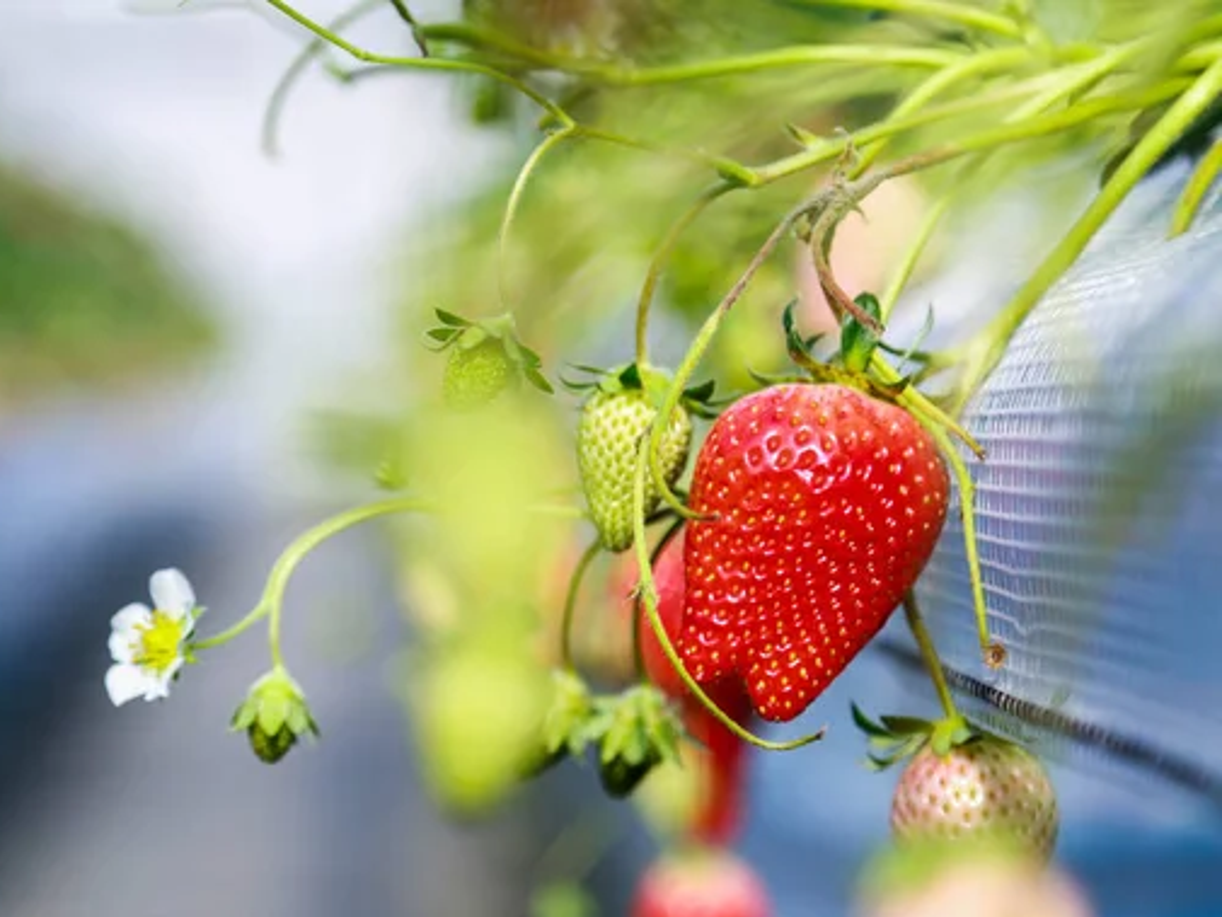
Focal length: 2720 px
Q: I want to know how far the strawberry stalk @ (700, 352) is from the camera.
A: 34.5 cm
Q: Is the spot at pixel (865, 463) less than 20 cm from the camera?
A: no
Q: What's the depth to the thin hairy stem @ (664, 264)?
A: 39.0 cm
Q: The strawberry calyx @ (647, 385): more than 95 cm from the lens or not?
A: no
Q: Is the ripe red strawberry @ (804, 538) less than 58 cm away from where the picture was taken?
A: yes
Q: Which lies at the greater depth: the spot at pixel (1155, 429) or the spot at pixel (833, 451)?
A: the spot at pixel (833, 451)
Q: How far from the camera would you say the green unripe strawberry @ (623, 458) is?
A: 38.9 cm
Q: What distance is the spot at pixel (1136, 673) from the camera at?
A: 34.8 cm
